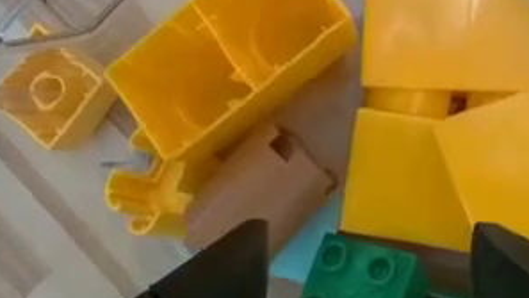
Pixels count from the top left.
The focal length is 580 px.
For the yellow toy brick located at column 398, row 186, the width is 31 mm.
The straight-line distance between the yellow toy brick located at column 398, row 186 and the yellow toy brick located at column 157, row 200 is 81 mm.
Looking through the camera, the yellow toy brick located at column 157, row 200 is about 194 mm away.
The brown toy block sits 185 mm from the camera.
